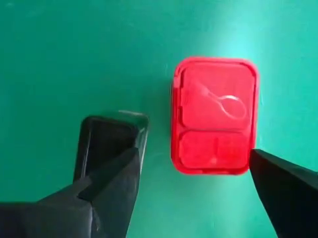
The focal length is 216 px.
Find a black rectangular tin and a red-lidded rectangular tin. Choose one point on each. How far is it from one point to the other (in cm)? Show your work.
Black rectangular tin: at (108, 141), depth ≈ 11.3 cm
Red-lidded rectangular tin: at (215, 115), depth ≈ 11.2 cm
Gap across the image ≈ 5.7 cm
Depth gap = 11.3 - 11.2 = 0.1 cm
Distance = √(gap across the image² + depth gap²) = √(5.7² + 0.1²) = 5.7 cm
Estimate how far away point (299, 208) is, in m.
0.071
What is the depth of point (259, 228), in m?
0.209
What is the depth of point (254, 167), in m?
0.102
